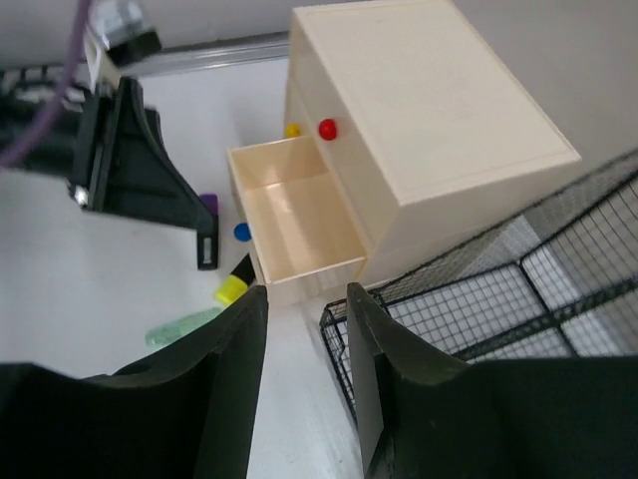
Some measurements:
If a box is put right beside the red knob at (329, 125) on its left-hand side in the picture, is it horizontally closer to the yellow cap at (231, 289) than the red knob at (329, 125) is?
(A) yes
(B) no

A

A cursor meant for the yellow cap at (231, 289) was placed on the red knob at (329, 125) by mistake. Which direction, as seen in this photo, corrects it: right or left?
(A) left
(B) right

A

